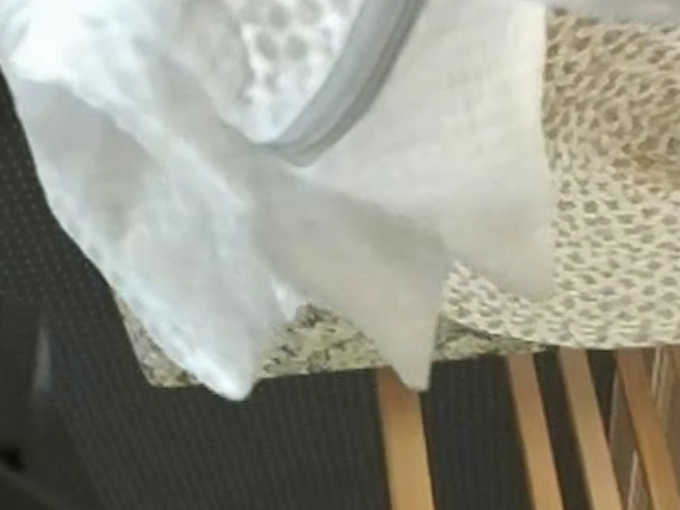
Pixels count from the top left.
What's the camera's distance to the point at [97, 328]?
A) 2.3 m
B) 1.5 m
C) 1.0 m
A
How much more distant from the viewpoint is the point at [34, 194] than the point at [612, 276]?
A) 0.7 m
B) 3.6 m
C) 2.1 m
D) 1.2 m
D
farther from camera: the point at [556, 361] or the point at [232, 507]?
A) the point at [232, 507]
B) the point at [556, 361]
A
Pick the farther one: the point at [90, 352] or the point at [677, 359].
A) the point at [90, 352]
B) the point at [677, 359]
A
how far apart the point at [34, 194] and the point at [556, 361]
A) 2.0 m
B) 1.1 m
B
